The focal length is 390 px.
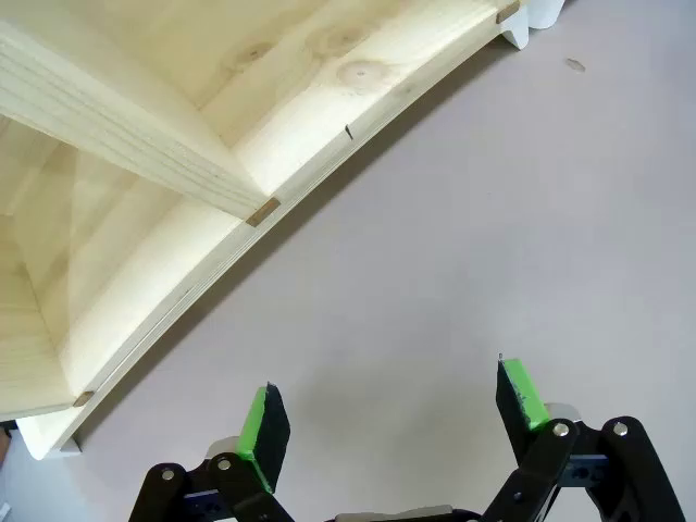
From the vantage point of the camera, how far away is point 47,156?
0.244 meters

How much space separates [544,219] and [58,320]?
0.340 m

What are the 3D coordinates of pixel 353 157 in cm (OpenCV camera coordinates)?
(0.4, -7.4, 26.1)

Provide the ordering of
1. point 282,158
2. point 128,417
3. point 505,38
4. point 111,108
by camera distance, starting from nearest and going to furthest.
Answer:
point 111,108 → point 282,158 → point 505,38 → point 128,417

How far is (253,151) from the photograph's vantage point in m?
0.201

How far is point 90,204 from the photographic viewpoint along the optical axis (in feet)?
0.754

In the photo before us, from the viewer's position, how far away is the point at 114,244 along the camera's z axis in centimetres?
22.0

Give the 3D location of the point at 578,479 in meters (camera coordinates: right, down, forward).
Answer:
(0.063, 0.058, 0.083)

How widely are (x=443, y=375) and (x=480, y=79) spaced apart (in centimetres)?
20.2

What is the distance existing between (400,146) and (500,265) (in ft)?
0.335

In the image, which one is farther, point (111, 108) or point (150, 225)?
point (150, 225)

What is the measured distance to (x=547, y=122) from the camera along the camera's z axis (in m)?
0.232

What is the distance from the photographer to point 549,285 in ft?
0.735

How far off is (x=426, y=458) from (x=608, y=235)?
18.7 centimetres

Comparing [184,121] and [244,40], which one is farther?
[244,40]

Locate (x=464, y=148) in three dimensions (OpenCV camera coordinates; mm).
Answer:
(77, -78, 244)

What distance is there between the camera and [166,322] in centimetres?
22.9

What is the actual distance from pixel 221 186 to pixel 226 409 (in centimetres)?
17.7

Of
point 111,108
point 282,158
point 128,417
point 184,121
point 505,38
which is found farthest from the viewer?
point 128,417

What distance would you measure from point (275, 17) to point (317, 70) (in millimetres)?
57

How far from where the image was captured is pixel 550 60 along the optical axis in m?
0.234

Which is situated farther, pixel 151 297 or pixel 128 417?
pixel 128 417

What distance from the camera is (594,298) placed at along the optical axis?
216 mm
